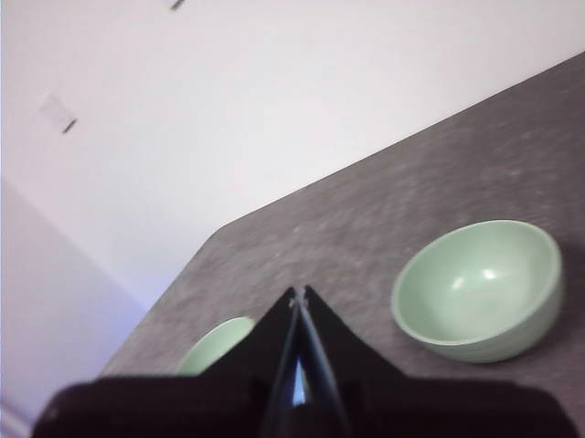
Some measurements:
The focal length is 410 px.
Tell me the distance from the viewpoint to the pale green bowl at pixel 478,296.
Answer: 0.390 m.
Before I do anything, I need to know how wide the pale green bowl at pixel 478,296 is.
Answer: 0.139 m.
